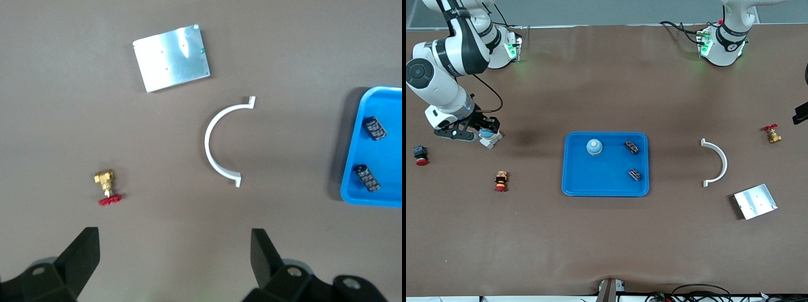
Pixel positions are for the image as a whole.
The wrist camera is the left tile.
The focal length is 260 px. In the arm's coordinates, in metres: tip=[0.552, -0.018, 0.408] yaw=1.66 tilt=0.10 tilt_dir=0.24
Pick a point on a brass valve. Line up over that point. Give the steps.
Brass valve: pixel (106, 185)
Going straight down, the gripper lands at: (183, 139)
Offset right in the image ≈ -0.175 m
Offset up in the image ≈ -0.098 m
Image right, in the arm's axes = (cos(yaw), sin(yaw)) = (cos(1.66), sin(1.66)) = (-0.089, 0.996)
Image up, in the arm's axes = (-sin(yaw), cos(yaw)) = (-0.996, -0.089)
Move = offset right × image right + offset up × image up = -0.175 × (-0.089, 0.996) + (-0.098) × (-0.996, -0.089) = (0.113, -0.166) m
Goal = tip + move = (0.552, -0.018) + (0.113, -0.166) = (0.665, -0.184) m
Distance to move = √(0.113² + (-0.166)²) = 0.201 m
Lined up before the move (within 0.02 m)? 0.201 ≥ 0.02, so no
